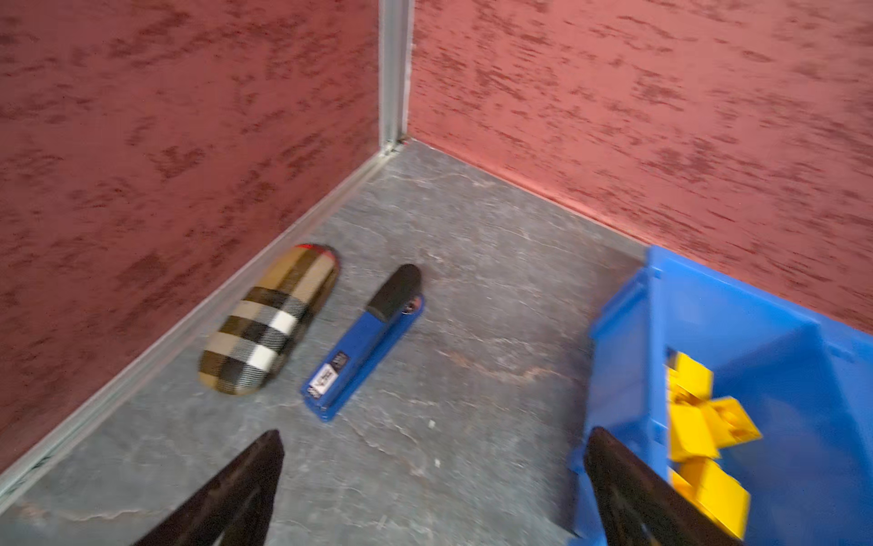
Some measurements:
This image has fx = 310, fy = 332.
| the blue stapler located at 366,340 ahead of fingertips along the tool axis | 15.6 cm |
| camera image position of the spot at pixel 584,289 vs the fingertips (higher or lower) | higher |
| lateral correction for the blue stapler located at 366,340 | left |
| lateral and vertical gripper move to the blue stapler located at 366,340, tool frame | left by 5.6 cm and down by 8.5 cm |
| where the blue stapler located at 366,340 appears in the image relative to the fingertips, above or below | above |
